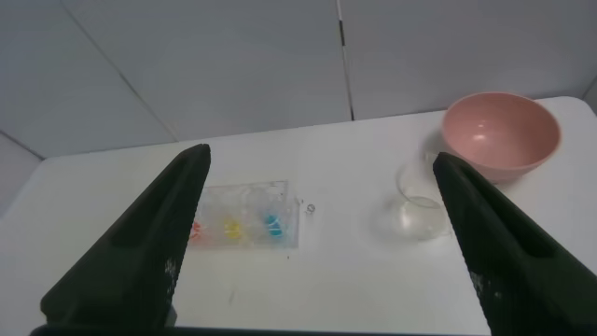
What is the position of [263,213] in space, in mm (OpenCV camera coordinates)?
(-50, 64, 466)

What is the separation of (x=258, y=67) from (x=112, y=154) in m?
0.437

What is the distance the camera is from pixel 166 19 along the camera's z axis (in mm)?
454

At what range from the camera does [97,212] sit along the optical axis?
0.616 metres

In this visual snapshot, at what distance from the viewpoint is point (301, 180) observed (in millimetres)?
548

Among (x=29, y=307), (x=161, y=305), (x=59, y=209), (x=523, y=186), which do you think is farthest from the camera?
(x=59, y=209)

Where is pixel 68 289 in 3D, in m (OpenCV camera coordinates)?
(-0.049, 0.025, 0.064)

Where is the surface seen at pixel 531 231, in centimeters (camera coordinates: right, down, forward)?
(6.1, 1.6, 7.8)

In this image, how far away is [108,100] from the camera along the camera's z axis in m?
0.589

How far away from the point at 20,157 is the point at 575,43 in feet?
3.652

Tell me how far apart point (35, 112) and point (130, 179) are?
0.237 metres

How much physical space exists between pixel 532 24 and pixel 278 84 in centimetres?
39.1

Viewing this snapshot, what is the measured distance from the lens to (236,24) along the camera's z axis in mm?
457

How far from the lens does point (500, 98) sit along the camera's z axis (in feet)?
1.521

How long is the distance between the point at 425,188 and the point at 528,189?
14.4cm

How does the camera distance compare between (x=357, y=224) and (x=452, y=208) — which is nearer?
(x=452, y=208)

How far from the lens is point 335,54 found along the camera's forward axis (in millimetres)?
488

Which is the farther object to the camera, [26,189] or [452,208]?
[26,189]

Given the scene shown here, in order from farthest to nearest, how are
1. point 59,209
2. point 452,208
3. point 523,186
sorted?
point 59,209 > point 523,186 > point 452,208

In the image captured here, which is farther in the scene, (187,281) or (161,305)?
(187,281)

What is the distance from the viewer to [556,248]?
0.075m

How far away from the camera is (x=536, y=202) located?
1.428ft

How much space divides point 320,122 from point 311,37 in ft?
0.598
